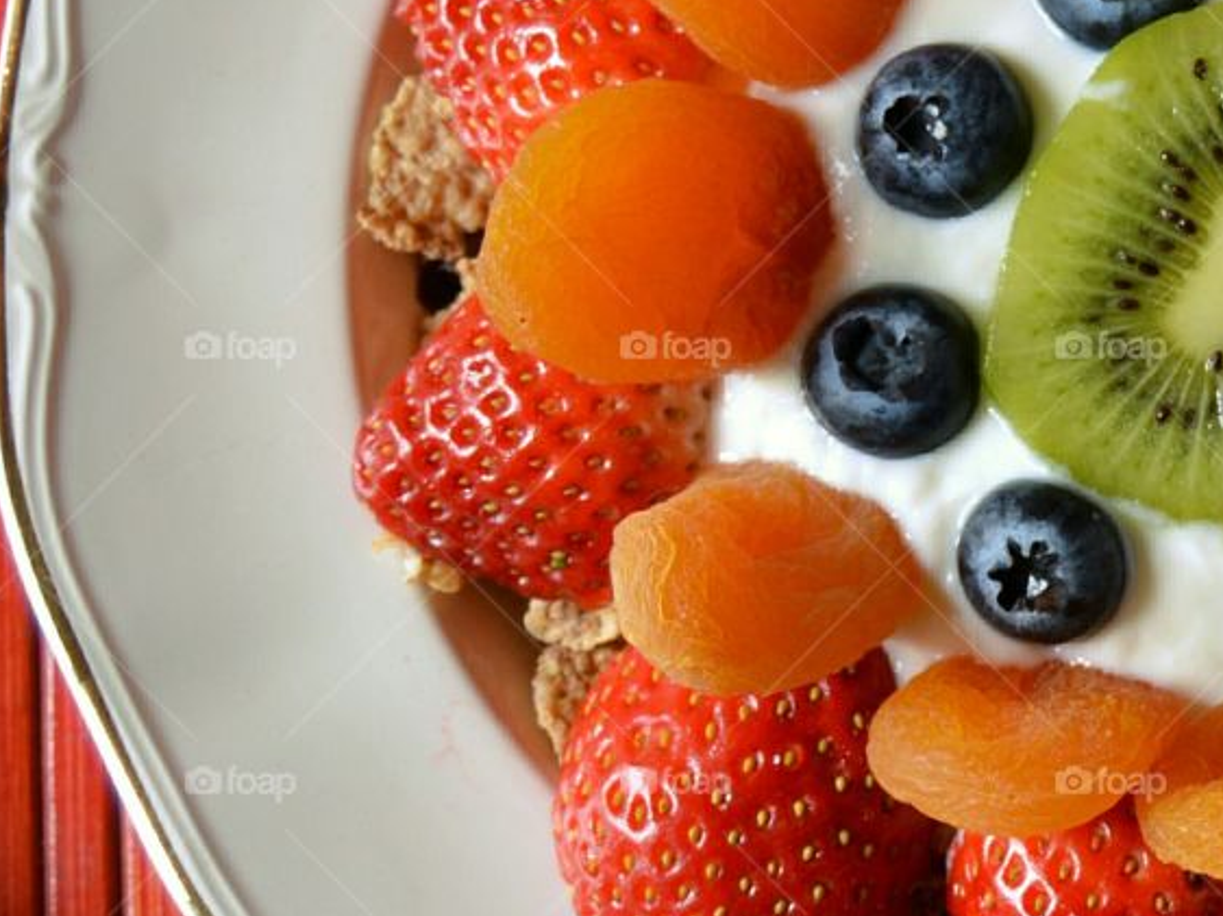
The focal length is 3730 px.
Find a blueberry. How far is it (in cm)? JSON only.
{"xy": [1043, 560], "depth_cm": 35.1}
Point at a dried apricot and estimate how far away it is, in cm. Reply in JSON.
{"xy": [656, 233], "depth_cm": 35.0}
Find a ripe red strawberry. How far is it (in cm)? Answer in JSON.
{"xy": [734, 843], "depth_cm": 36.1}
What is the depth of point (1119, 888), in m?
0.36
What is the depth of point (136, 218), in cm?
38.2
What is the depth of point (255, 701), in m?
0.38
